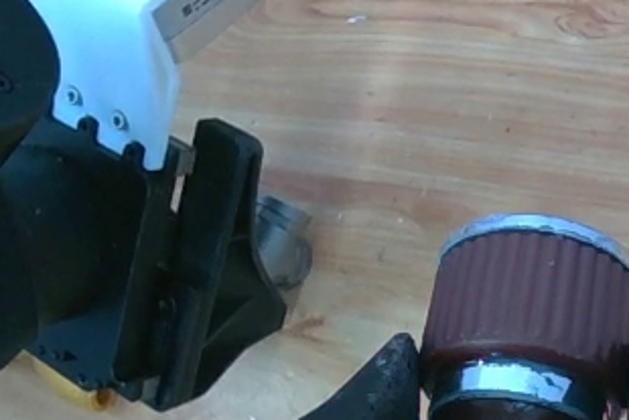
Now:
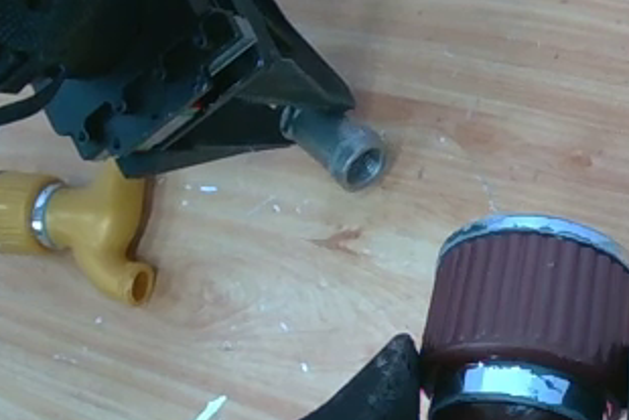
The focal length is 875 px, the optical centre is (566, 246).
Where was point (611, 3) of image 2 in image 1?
[558, 72]
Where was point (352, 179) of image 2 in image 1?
[311, 266]
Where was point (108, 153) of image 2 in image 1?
hidden
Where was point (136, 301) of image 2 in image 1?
[101, 405]
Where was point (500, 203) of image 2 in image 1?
hidden
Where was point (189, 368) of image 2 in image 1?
out of view
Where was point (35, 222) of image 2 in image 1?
out of view
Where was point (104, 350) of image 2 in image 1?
out of view
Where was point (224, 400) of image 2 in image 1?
out of view
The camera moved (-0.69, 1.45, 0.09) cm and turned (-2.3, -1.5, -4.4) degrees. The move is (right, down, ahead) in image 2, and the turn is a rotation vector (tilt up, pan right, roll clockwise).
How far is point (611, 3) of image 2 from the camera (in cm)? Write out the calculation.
Match in image 1: (558, 72)
Lens distortion: small
With the camera's turn undone = (558, 72) rotated by (2.3, 1.5, 4.4) degrees = (596, 36)
Shift in y = 36 - 3 = 33 px
Pixels from centre = 36 - 246 = -210 px
Depth = (focal length * move down - pixels from centre * move ahead) / shift = (875 * 1.45 - (-210) * 0.09) / 33 = (1268.75 - (-18.9)) / 33 = 1287.65 / 33 = 39.0 cm
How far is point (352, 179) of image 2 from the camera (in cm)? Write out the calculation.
Match in image 1: (311, 266)
Lens distortion: small
With the camera's turn undone = (311, 266) rotated by (2.3, 1.5, 4.4) degrees = (336, 212)
Shift in y = 212 - 179 = 33 px
Pixels from centre = 212 - 246 = -34 px
Depth = (focal length * move down - pixels from centre * move ahead) / shift = (875 * 1.45 - (-34) * 0.09) / 33 = (1268.75 - (-3.06)) / 33 = 1271.81 / 33 = 38.5 cm
